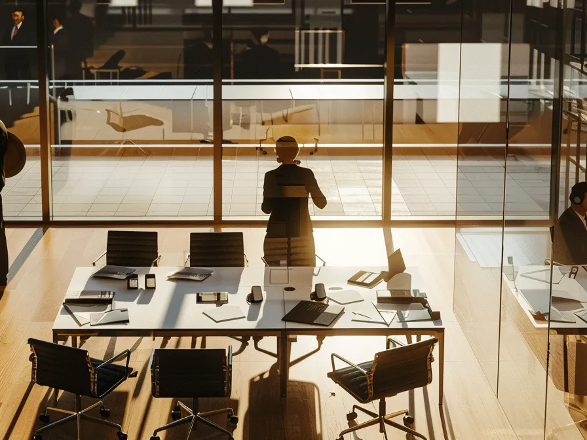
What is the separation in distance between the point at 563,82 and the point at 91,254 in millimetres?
5971

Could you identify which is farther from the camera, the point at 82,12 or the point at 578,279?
the point at 82,12

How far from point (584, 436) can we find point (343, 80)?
21.7 ft

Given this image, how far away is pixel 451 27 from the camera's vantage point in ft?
34.6

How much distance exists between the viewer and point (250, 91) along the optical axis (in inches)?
421

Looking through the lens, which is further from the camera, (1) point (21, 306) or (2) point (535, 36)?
(1) point (21, 306)

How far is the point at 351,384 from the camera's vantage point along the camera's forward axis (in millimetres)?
5975

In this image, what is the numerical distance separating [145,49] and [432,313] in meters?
5.18

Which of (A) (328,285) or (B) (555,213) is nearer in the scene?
(B) (555,213)

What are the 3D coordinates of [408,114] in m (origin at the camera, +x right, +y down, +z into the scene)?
(1.21, -1.12, 10.82)

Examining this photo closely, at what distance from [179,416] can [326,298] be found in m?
1.30

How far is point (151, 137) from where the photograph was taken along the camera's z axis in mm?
10840

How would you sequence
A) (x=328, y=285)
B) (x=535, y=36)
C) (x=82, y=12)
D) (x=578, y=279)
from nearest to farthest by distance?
(x=578, y=279) < (x=535, y=36) < (x=328, y=285) < (x=82, y=12)

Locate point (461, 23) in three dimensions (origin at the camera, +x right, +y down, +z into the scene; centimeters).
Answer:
(162, -189, 989)

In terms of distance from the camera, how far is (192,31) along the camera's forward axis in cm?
1051

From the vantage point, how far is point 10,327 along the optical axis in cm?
785

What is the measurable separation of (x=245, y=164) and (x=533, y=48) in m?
5.59

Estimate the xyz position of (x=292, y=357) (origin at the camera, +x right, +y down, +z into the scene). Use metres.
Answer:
(-0.01, 1.00, 7.35)

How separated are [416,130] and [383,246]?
1394 millimetres

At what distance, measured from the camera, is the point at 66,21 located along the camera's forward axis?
34.3 feet

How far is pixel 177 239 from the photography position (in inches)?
413

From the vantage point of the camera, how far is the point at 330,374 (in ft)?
20.1

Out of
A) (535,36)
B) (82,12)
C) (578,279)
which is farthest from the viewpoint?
(82,12)
